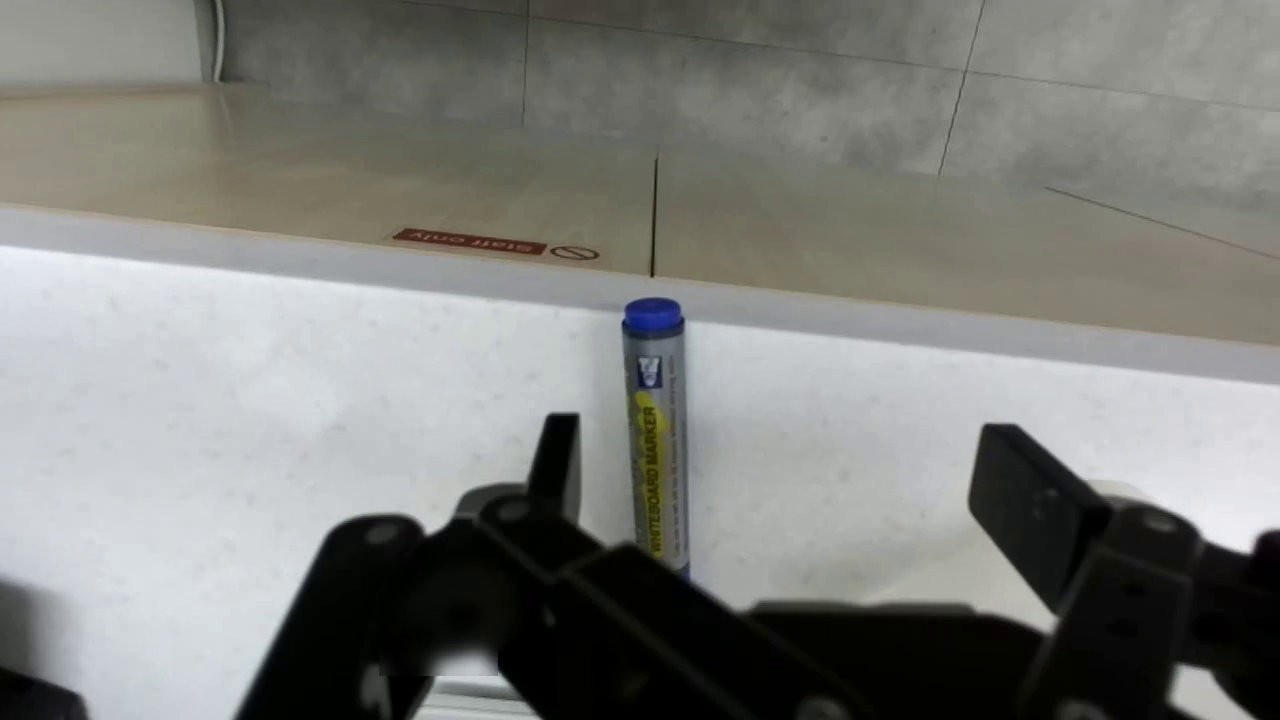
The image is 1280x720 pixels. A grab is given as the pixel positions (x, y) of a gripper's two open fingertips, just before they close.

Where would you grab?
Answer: [[597, 432], [718, 429]]

